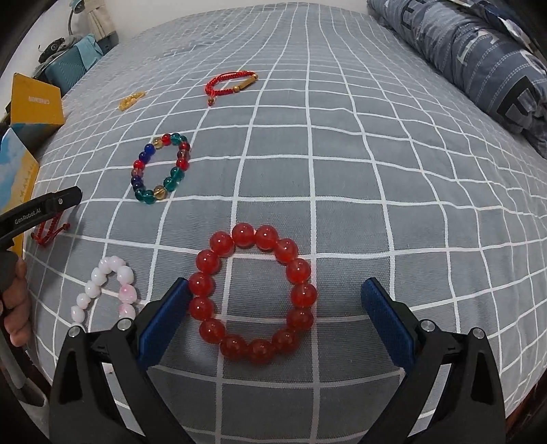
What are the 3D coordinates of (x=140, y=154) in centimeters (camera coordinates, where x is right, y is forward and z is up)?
(-12.3, 15.0, 6.0)

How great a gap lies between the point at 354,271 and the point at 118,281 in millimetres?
148

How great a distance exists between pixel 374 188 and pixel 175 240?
0.449 ft

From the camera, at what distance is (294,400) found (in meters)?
0.077

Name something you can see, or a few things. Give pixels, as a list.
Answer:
- red bead bracelet (253,295)

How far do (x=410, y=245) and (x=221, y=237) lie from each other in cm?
11.7

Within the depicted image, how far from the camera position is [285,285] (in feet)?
0.361

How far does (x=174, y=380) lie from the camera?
0.257ft

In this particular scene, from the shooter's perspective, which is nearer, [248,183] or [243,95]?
[248,183]

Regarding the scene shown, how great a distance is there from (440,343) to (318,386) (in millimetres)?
63

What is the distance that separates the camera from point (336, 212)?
0.128 m

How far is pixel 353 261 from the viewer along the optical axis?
0.113m

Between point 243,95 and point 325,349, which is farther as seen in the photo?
point 243,95

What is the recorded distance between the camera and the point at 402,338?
0.061 metres

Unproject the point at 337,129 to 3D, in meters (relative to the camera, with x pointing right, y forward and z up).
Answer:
(0.050, 0.166, 0.081)

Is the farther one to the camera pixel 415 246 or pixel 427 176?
pixel 427 176

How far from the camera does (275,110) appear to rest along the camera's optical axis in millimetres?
179

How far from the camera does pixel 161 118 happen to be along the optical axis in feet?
0.602
